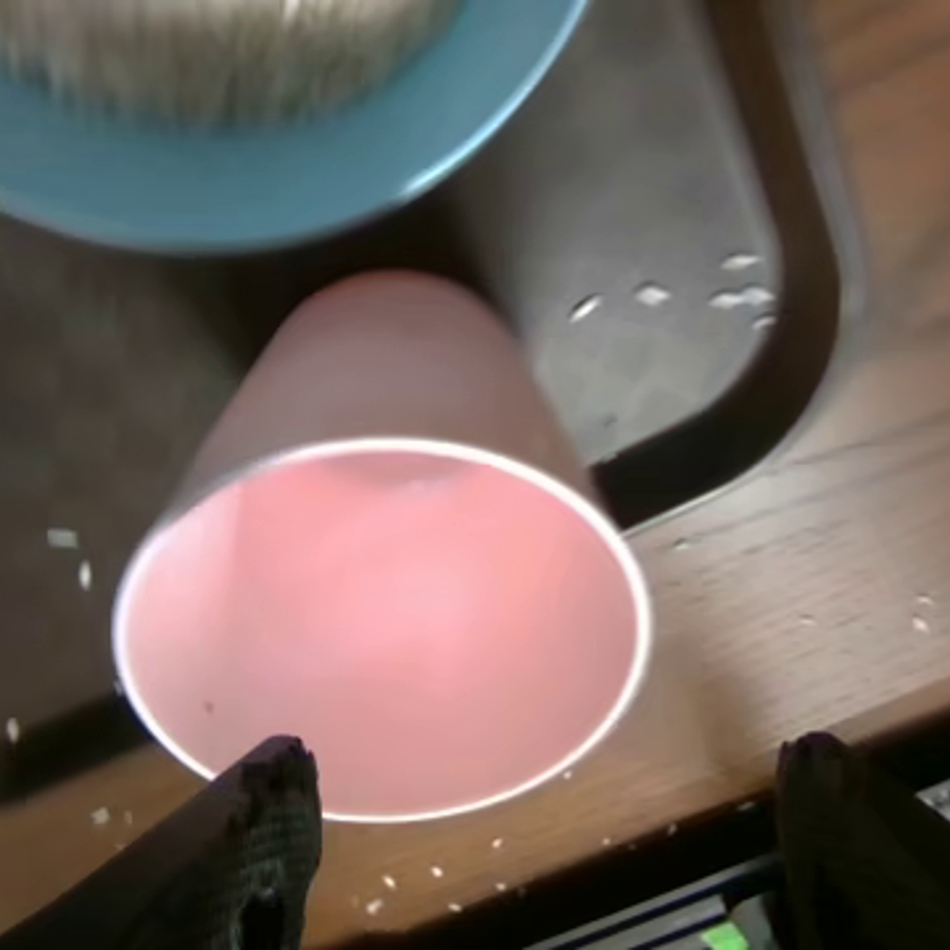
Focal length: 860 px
> Where is the white-and-light-blue bowl seen at (114, 180) vertically relative to where my hand is pointing, in the wrist camera image?
Move 2 in up.
> If the gripper were to line up with the white-and-light-blue bowl seen at (114, 180), would it shift left or right?
It's left for the white-and-light-blue bowl seen at (114, 180).
